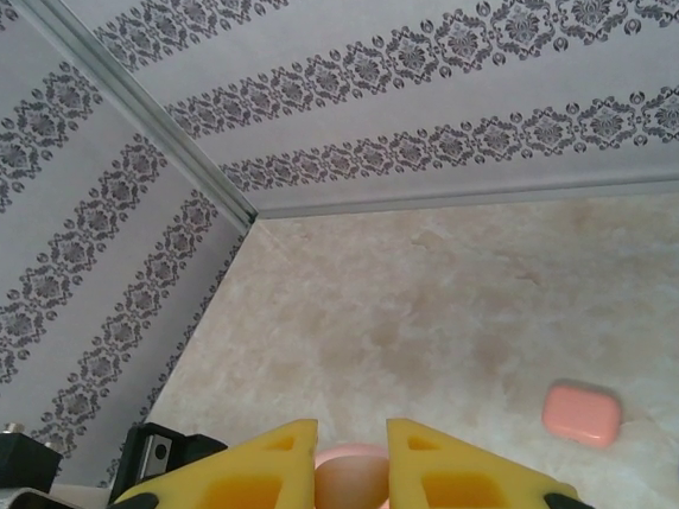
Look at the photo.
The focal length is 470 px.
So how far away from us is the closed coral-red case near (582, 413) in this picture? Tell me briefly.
Looks like 0.387 metres.
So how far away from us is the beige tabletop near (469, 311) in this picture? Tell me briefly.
Looks like 0.526 metres.
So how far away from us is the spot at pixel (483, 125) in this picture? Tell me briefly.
Looks like 0.557 metres.
